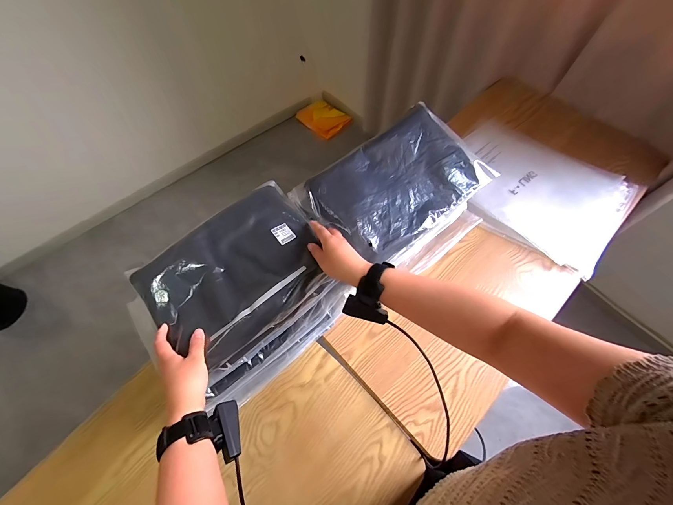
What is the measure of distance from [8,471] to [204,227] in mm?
1713

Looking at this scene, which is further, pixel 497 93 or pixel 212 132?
pixel 212 132

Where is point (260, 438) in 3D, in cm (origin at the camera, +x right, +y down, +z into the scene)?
(-15.5, 37.9, 57.9)

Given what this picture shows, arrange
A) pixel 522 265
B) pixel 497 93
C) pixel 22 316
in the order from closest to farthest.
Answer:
pixel 522 265, pixel 497 93, pixel 22 316

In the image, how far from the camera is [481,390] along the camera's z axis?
60.7 cm

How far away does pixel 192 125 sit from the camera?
2.038 meters

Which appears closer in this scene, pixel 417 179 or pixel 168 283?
pixel 168 283

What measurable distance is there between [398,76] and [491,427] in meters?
1.704

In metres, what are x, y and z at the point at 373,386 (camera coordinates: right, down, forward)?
(0.080, 0.294, 0.620)

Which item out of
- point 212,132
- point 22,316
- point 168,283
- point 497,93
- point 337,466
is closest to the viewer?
point 168,283

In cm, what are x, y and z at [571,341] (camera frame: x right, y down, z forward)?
(22.4, 8.5, 26.9)

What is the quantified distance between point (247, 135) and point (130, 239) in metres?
1.104

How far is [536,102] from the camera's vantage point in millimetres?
1140

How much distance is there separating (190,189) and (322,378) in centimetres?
196.4

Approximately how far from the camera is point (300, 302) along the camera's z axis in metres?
0.492

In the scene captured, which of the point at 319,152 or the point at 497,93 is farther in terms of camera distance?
the point at 319,152

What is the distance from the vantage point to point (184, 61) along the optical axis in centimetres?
184.4

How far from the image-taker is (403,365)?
0.645m

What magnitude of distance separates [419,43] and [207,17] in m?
1.388

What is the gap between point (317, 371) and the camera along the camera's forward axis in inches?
25.09

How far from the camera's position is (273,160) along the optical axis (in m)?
2.227

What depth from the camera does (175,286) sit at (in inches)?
19.73

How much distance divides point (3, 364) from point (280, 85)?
7.445 ft
